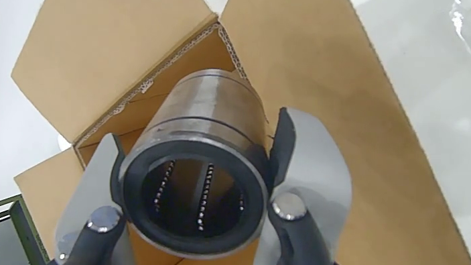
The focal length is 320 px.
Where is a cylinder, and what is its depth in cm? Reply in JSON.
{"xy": [196, 184], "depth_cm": 11.7}
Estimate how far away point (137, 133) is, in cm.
51.6
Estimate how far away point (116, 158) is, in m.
0.107
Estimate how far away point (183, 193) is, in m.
0.113
